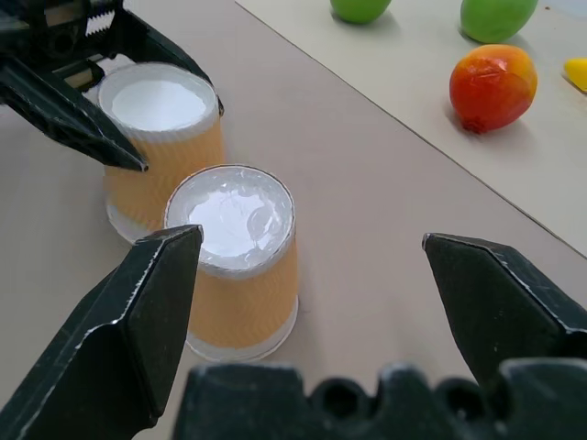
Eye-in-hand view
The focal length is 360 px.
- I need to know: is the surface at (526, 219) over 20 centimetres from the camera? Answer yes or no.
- yes
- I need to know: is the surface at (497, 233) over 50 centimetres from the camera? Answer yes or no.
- no
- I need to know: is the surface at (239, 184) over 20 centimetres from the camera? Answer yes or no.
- no
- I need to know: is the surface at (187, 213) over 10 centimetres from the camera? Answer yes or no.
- yes
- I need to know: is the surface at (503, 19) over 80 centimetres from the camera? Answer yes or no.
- no
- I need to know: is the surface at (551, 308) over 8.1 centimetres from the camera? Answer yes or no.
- no
